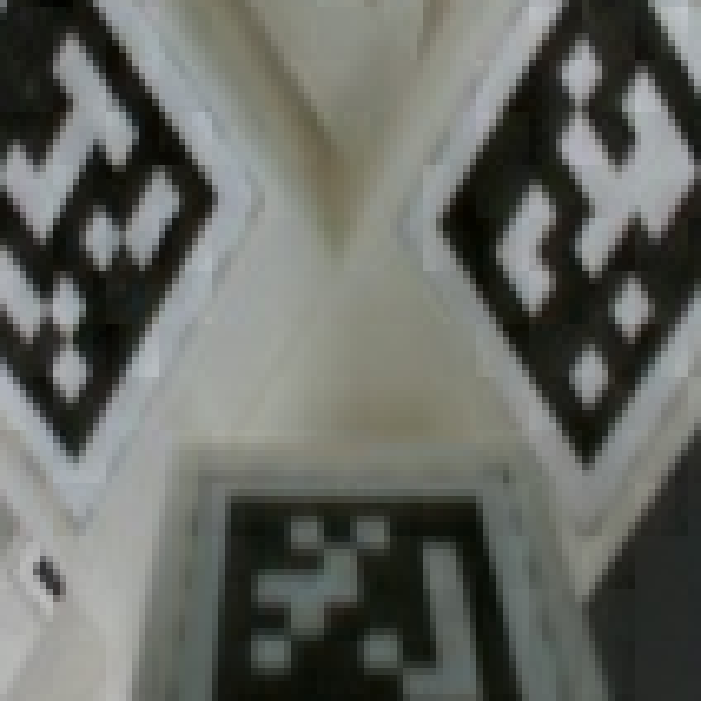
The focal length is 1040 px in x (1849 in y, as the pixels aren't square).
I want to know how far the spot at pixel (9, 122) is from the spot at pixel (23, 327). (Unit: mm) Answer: 11 millimeters
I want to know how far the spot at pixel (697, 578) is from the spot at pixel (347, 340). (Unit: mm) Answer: 142 millimeters
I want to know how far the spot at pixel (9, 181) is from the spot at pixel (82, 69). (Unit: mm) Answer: 9 millimeters
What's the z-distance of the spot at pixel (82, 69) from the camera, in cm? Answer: 8.8 centimeters
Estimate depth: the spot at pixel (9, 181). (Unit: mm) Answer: 89 millimeters
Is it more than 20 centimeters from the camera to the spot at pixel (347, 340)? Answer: no
